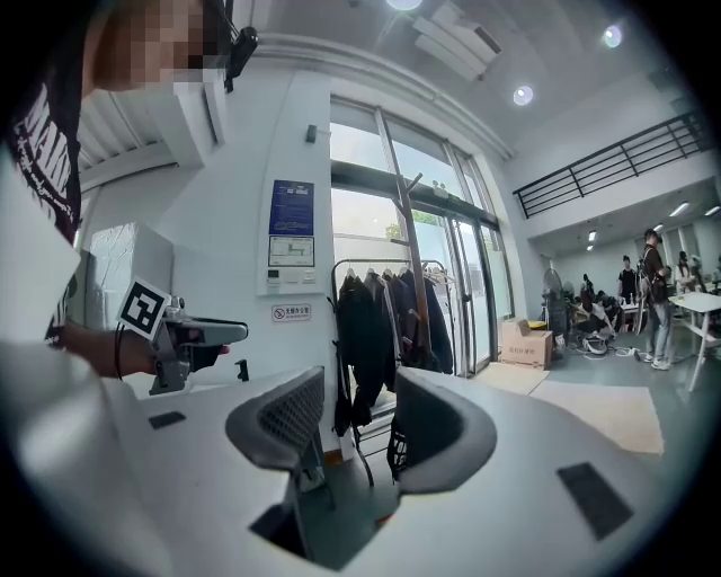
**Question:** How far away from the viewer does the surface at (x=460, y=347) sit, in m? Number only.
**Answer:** 2.036

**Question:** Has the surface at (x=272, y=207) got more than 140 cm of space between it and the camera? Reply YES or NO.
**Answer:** NO.

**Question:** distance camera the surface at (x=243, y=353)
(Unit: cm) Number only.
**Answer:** 88.5

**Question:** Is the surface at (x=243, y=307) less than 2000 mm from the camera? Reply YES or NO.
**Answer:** YES.

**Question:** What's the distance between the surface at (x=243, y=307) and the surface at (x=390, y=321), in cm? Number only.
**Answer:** 88.7

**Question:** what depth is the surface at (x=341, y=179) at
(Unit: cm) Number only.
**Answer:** 159.0

